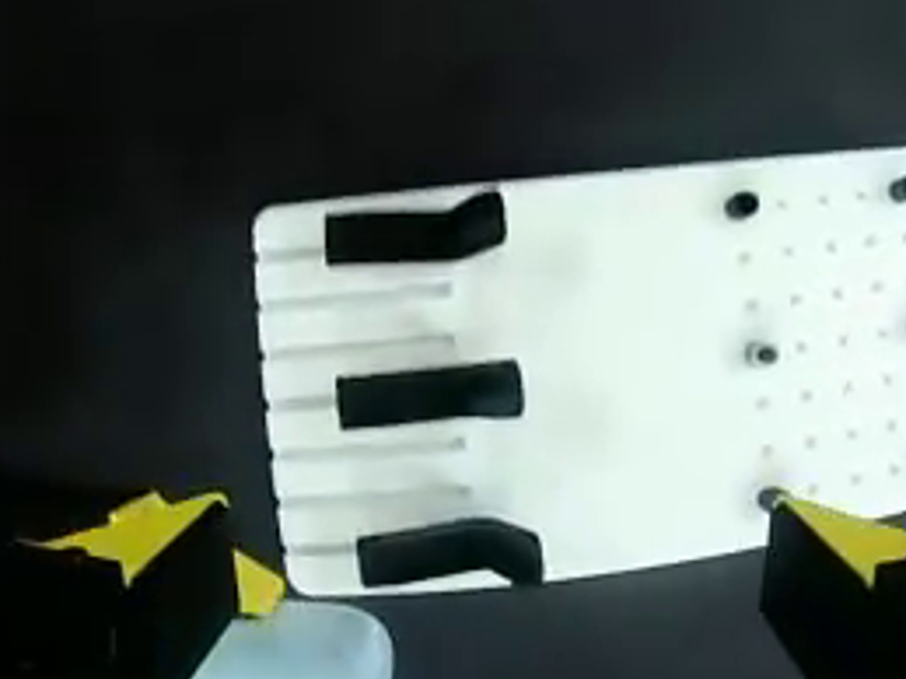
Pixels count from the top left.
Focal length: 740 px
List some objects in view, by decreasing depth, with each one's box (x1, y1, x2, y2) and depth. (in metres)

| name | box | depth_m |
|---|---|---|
| black plastic handle | [325, 189, 507, 266] | 0.263 |
| black plastic handle | [336, 360, 525, 430] | 0.256 |
| black plastic handle | [357, 518, 546, 588] | 0.246 |

